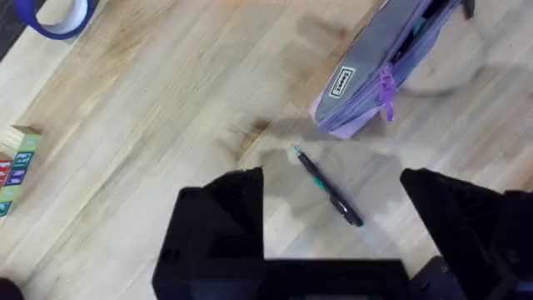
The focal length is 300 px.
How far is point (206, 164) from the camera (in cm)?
45.4
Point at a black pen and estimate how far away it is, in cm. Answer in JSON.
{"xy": [341, 204], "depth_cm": 41.6}
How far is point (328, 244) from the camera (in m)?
0.429
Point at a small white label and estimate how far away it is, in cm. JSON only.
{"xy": [346, 72], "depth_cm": 35.8}
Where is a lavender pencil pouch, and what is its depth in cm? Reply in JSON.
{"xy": [393, 44], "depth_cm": 32.0}
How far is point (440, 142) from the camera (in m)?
0.407
